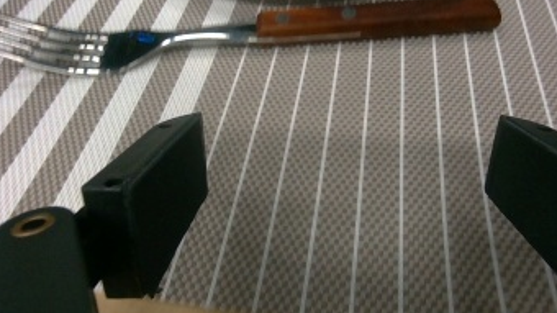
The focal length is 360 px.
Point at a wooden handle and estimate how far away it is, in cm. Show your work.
Location: (449, 15)
Endpoints: (257, 29), (499, 11)
Apparent span = √((499 − 257)² + (29 − 11)²) = 243 px
Physical span ≈ 9.7 cm
Depth = focal length × physical span ÷ apparent span = 360 × 9.7 ÷ 243 = 14.4 cm
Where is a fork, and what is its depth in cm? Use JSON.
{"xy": [56, 49], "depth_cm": 15.1}
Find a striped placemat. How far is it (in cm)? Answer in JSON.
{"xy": [348, 223], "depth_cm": 10.6}
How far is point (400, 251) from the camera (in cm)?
10.1
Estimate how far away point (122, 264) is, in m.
0.06
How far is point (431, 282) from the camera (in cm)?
9.7
